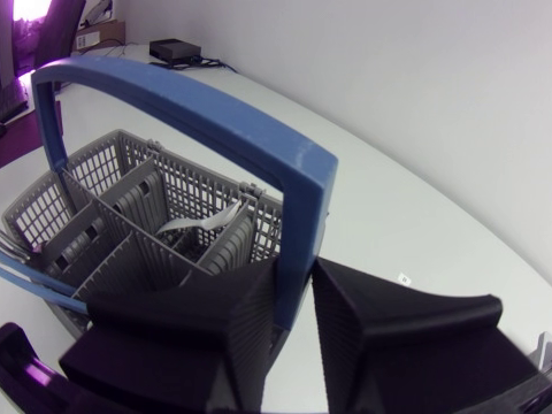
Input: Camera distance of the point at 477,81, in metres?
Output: about 0.321 metres
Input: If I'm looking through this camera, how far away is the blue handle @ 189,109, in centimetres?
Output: about 6.5 centimetres
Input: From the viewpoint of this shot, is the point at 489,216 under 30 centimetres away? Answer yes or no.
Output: no
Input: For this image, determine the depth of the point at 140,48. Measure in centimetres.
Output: about 90.8 centimetres
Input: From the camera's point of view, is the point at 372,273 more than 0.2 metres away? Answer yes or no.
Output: yes
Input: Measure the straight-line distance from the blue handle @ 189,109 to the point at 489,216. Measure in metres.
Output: about 0.569 metres
